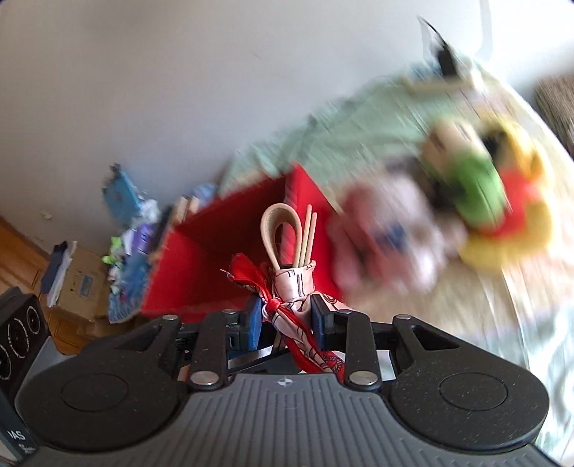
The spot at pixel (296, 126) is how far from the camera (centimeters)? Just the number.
72.0
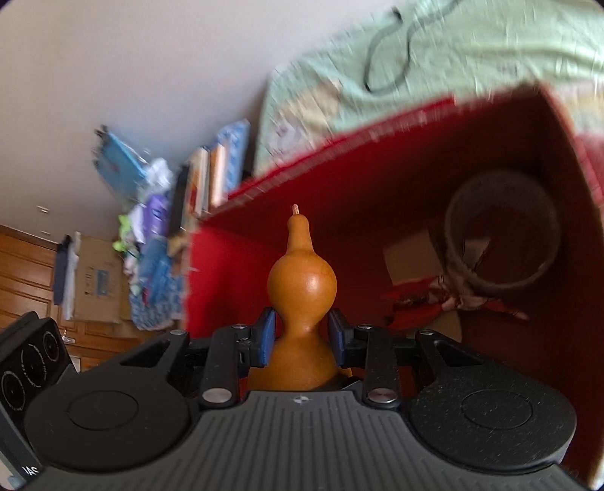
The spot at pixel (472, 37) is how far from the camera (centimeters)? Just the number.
23.7
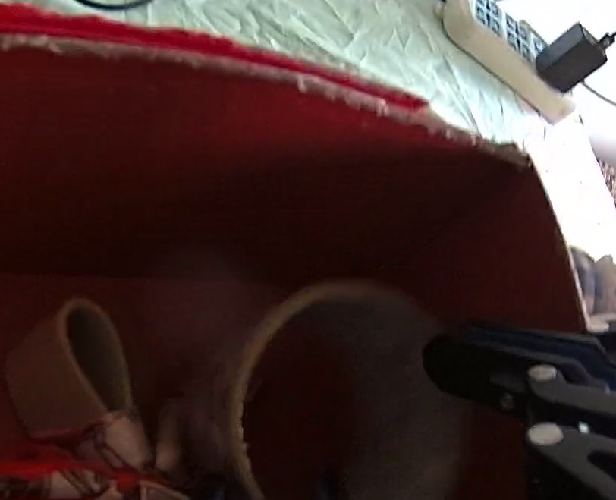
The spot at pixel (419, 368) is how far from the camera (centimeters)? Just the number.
17.7
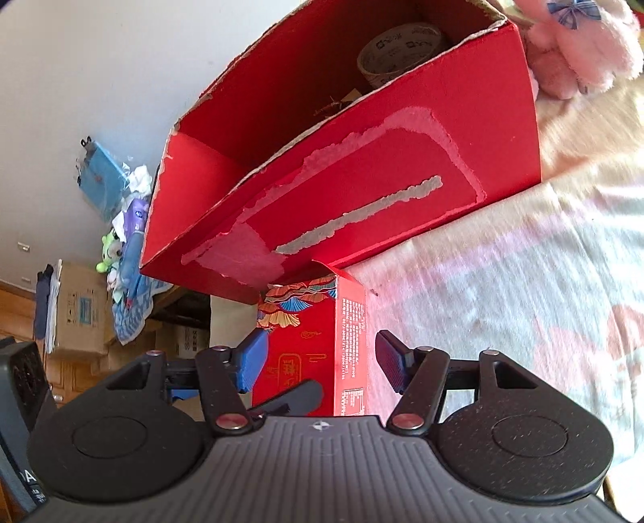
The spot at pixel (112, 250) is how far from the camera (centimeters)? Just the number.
79.6
